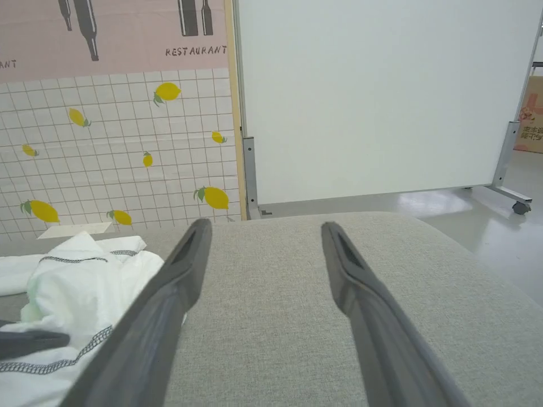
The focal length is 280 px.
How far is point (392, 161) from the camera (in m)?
1.19
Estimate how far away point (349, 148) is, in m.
1.15
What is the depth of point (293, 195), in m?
1.22
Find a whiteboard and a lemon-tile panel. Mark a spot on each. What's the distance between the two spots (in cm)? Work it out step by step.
Whiteboard: pixel (375, 96), depth ≈ 107.1 cm
Lemon-tile panel: pixel (92, 147), depth ≈ 88.5 cm
Offset in the image plane ≈ 101.5 cm
Depth offset = 107.1 - 88.5 = 18.6 cm
Total distance = sqrt(offset in the image plane^2 + depth offset^2) = sqrt(101.5^2 + 18.6^2) = 103.2 cm
